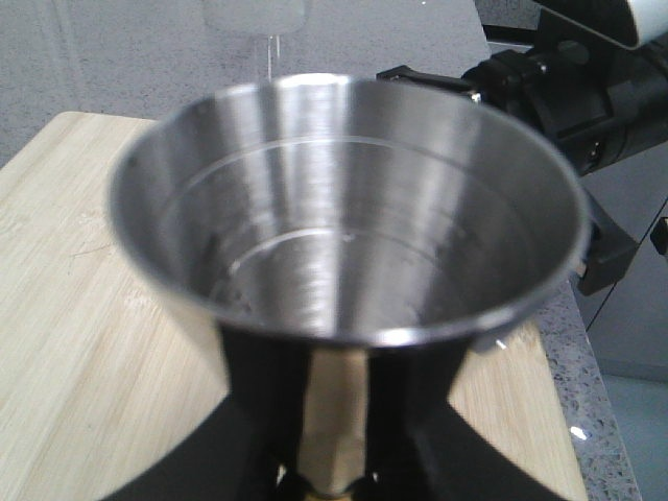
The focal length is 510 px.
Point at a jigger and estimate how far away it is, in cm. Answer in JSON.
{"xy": [337, 230], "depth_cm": 12.1}
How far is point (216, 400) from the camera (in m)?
0.19
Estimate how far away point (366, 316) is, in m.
0.13
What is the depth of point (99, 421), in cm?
18.3
